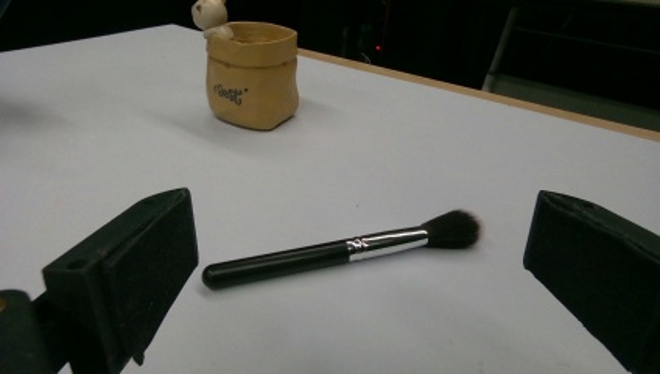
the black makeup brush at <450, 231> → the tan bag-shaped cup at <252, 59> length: 195 mm
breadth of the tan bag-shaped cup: 76 mm
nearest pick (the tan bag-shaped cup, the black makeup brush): The black makeup brush
